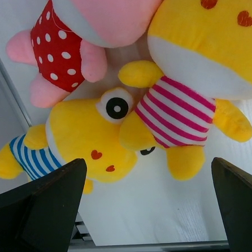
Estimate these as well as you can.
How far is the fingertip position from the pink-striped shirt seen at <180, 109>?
76 millimetres

